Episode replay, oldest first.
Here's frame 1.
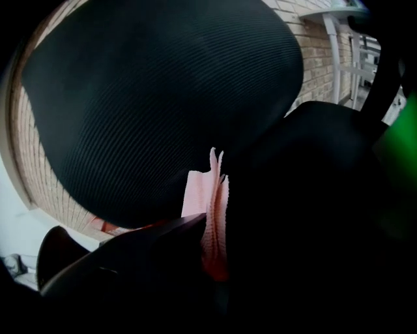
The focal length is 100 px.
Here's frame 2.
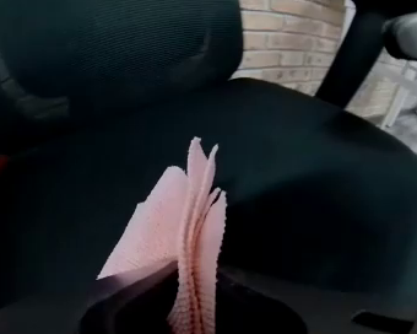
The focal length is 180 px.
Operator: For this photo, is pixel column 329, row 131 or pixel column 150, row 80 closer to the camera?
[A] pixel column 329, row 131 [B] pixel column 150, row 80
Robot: A
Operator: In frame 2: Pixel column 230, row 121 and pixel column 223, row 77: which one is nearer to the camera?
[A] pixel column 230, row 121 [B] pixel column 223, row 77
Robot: A
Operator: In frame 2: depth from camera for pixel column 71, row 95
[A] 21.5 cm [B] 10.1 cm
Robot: A
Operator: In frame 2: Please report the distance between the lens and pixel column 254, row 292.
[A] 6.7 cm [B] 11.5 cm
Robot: A
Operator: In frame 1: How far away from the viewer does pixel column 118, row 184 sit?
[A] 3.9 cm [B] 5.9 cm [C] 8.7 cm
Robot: C
